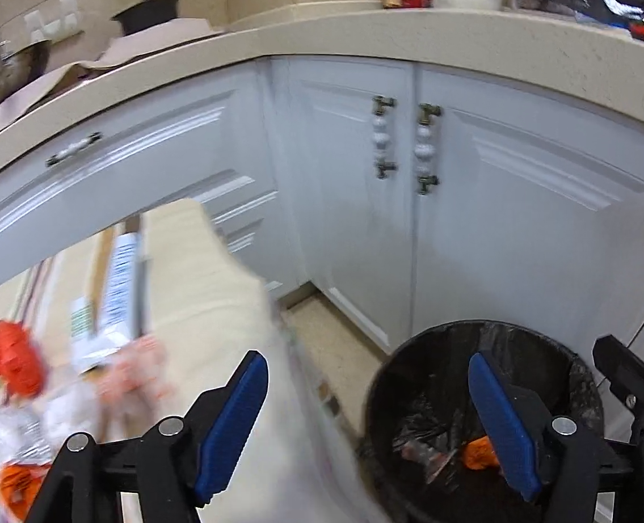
Q: Say whether the spot at (541, 475) sits closer to the lens than the spot at (438, 208) does. Answer yes or no.
A: Yes
Q: Can you tell me which is farther away, the spot at (346, 294) or the spot at (363, 443)? Answer in a sentence.
A: Between the spot at (346, 294) and the spot at (363, 443), the object deeper in the scene is the spot at (346, 294).
Q: how far is the spot at (346, 294) from the spot at (438, 208) in real life
Measure in centimetres. Answer in a sentence.
A: The 3D distance between the spot at (438, 208) and the spot at (346, 294) comes to 44.1 centimetres.
Q: What depth would a depth sensor at the camera report for the spot at (541, 381) (centimetres)? Answer in a sentence.
A: The z-distance from the camera to the spot at (541, 381) is 35.9 centimetres.
Q: Tell me the distance from the viewpoint to the spot at (224, 178). Measure in centimetres. Answer in a sentence.
A: From the lens, the spot at (224, 178) is about 72.3 centimetres away.
Q: How far away from the viewer does the spot at (258, 213) sit (centimetres)? Answer in a sentence.
A: The camera sees the spot at (258, 213) at a depth of 81.9 centimetres.
Q: Estimate how far the spot at (224, 178) lies from the spot at (541, 381) in the physical scene. Measure in centimetres. Answer in a sentence.
A: The spot at (541, 381) and the spot at (224, 178) are 69.0 centimetres apart.
Q: how far away is the spot at (541, 475) from the spot at (363, 443)
Measure in centimetres. Answer in a sentence.
A: The estimated distance from the spot at (541, 475) to the spot at (363, 443) is 29.1 centimetres.
